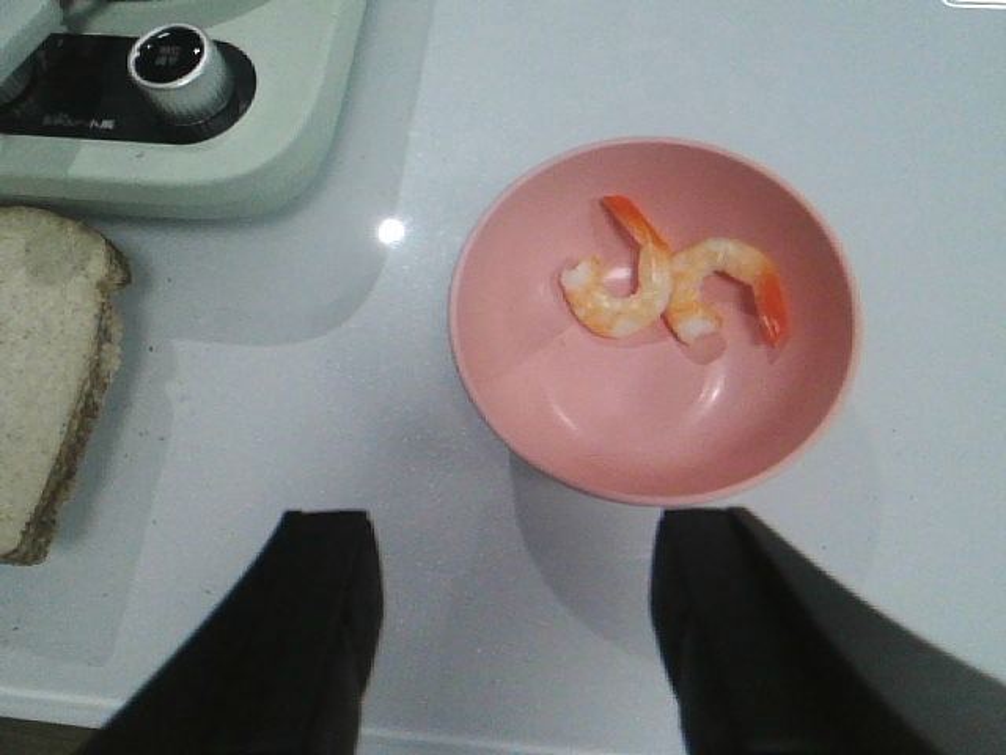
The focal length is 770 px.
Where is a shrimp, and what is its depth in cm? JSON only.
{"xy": [609, 315], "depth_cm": 30.0}
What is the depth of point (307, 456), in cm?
31.1
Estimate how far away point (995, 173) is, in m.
0.335
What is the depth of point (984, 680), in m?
0.072
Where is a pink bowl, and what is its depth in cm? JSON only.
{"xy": [640, 417], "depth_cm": 29.3}
